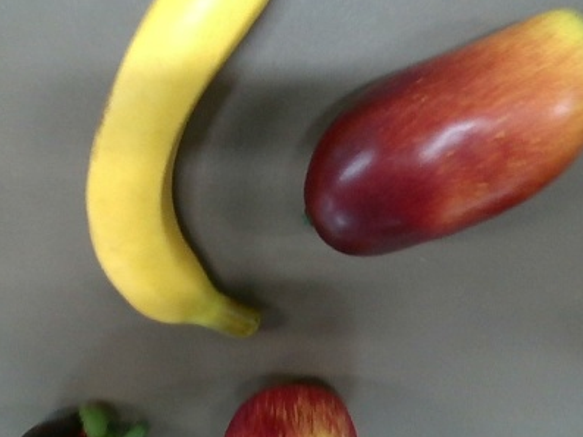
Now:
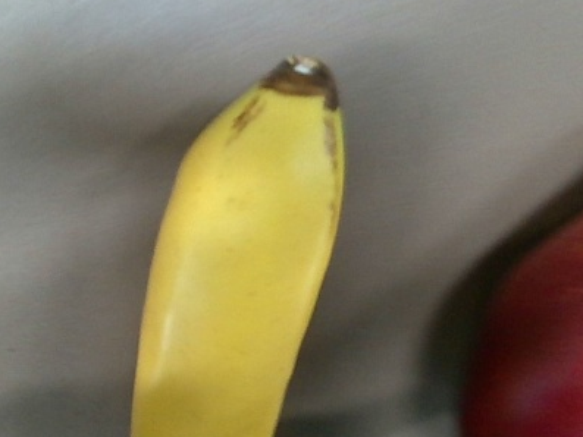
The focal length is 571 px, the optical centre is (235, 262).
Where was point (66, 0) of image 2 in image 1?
out of view
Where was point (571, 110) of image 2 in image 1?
[457, 0]
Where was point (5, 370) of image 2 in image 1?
[70, 28]
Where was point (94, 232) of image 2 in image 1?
out of view
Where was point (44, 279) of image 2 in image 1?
out of view
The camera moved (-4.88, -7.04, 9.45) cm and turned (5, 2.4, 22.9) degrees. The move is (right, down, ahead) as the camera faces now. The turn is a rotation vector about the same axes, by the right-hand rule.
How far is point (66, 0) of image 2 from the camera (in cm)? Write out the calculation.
Same point in image 1: out of view, so can't triangulate
Depth by eye ≈ 11.9 cm
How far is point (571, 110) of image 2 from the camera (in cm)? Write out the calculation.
Same point in image 1: (457, 0)
Lens distortion: small
Corrected for the turn = (457, 0) rotated by (-5, -2.4, -22.9) degrees = (319, 3)
Disparity in x = 319 − 571 = -252 px
Pixels from centre = 319 − 235 = 84 px
Depth = (focal length × move right − pixels from centre × move ahead) / disparity = (571 × (-4.88) − 84 × 9.45) / (-252) = (-2786.48 − 793.8) / (-252) = -3580.28 / (-252) = 14.2 cm
